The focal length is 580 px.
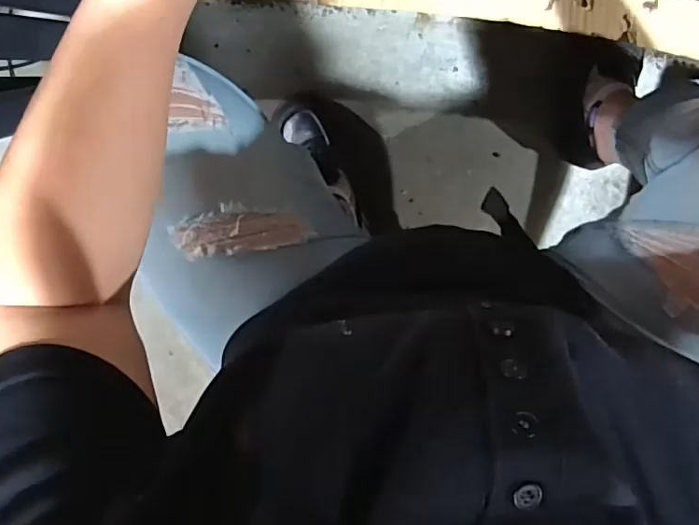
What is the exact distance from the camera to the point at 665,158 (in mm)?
372

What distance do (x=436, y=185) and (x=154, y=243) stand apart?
43.5 centimetres

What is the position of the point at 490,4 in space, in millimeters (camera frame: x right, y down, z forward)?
(111, -203, 413)

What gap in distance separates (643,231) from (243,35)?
552 mm

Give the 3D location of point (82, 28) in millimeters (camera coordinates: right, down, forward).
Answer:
(-116, -101, 217)

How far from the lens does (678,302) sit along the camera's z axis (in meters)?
0.333

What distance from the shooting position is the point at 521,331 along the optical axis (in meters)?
0.215

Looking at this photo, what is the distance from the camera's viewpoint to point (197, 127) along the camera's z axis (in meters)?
0.392

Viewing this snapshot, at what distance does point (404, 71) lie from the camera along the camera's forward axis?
2.252ft

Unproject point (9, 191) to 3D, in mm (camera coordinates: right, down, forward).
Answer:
(-148, -31, 219)

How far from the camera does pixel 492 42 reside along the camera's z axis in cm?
66.2

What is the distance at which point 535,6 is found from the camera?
40.8 centimetres

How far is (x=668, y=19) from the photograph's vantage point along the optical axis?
395mm

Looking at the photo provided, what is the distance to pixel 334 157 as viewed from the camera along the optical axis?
69.1 cm
